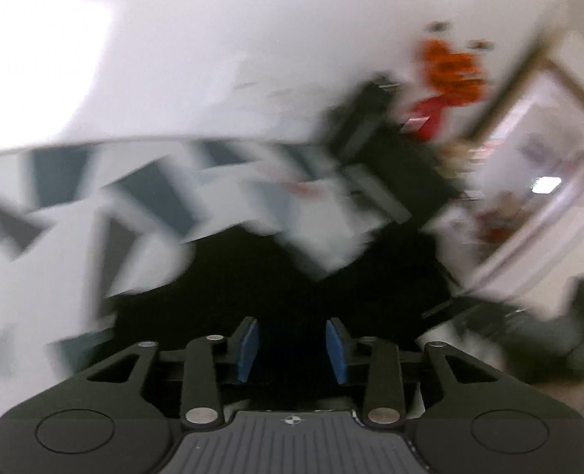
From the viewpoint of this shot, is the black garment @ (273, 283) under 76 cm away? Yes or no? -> Yes
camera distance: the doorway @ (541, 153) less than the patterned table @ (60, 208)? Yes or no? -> No
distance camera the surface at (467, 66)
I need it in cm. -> 57.3 cm
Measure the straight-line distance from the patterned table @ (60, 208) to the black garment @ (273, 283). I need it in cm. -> 26.4 cm
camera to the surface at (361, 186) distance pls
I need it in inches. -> 27.8 in
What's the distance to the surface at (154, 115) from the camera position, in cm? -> 41.1 cm
